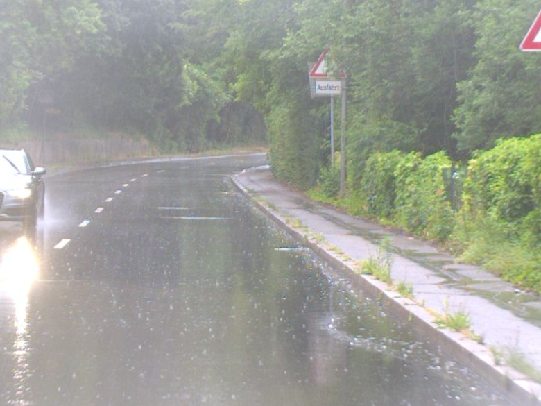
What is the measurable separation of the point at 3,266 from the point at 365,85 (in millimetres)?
12522

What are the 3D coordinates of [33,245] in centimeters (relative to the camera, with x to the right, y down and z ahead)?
(-433, 76, 4344)

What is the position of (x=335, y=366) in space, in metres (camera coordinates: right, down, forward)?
(1.46, 3.64, 53.42)

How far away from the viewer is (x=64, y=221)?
45188mm

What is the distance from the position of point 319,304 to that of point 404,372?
1336cm

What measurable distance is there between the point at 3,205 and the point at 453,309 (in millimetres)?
22881

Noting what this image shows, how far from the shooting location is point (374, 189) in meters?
51.3

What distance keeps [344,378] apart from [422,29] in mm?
10358

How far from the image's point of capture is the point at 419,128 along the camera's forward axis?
4777cm

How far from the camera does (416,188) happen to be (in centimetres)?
4247

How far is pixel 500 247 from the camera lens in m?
28.7

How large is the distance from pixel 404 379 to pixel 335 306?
3.76 m

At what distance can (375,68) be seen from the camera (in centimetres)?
5093

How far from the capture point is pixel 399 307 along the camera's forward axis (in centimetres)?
2357

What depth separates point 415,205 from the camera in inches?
1685

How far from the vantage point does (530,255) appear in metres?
26.0

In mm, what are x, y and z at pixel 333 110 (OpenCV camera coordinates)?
(1684, -2485, 64152)

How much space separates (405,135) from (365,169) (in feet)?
18.2
